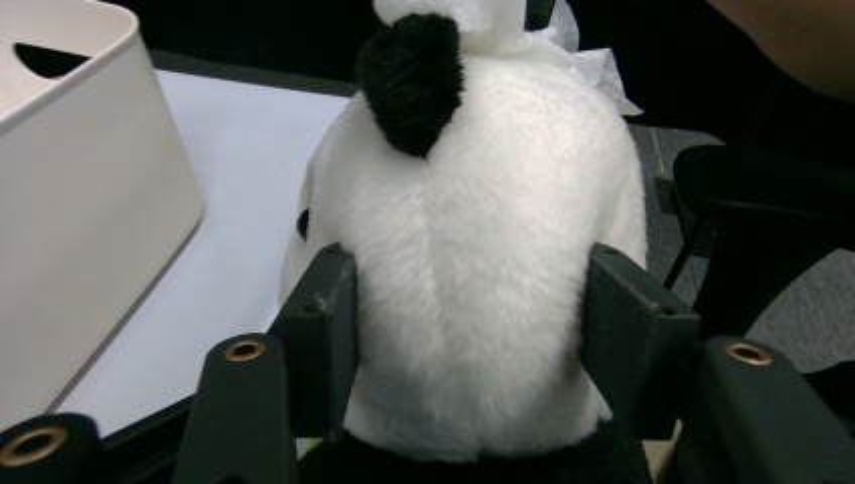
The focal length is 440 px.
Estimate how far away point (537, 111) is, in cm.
9.5
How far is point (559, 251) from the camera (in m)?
0.091
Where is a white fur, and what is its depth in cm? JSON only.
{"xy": [470, 226], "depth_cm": 8.9}
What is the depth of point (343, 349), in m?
0.083
